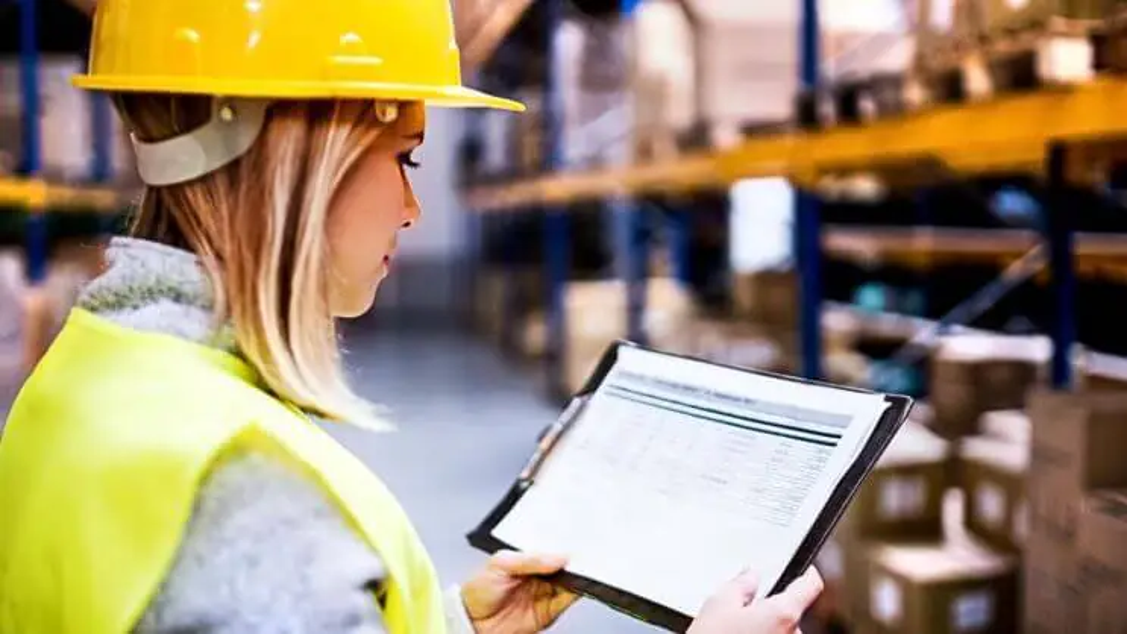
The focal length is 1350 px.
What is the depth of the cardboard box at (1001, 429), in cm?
393.4
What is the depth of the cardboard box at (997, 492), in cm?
355.7
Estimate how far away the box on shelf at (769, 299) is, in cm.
659.8
